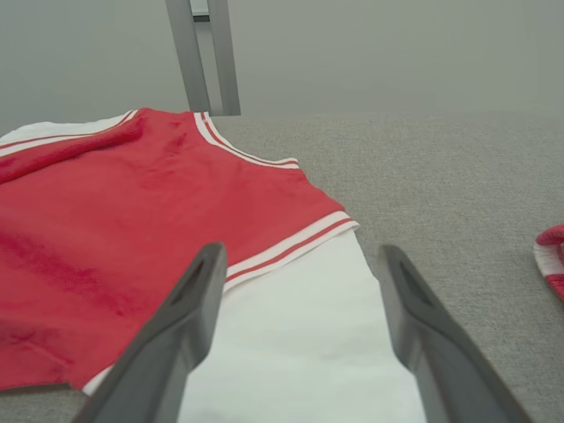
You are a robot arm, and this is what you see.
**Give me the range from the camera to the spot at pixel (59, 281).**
21.2 cm

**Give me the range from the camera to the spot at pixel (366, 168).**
30.4 cm

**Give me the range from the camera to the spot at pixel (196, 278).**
9.3 cm

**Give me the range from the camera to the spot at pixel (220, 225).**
24.7 cm

